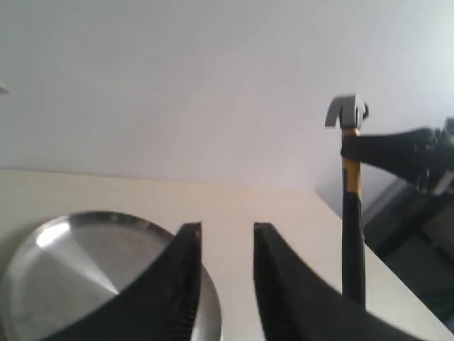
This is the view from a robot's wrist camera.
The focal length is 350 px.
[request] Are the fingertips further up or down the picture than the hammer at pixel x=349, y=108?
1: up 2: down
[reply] 2
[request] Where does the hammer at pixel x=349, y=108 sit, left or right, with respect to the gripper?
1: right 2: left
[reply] 1
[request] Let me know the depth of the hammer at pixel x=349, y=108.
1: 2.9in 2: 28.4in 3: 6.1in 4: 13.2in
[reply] 4
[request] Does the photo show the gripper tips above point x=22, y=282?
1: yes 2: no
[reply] 1
